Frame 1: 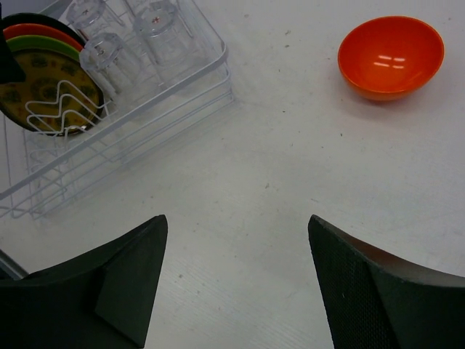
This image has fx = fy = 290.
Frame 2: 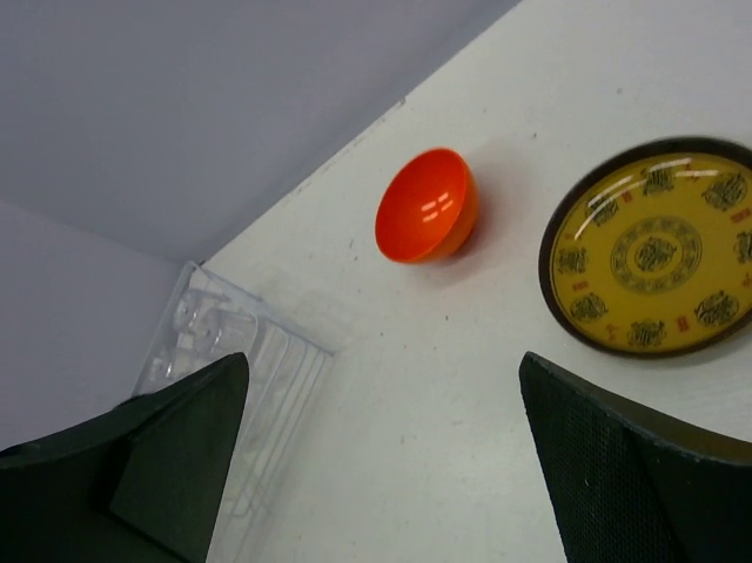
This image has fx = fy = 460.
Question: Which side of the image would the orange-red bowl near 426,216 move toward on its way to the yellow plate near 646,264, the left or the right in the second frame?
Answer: right

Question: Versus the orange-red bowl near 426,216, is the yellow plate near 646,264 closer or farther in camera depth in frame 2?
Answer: closer

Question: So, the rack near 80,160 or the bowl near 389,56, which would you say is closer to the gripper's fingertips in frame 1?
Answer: the bowl

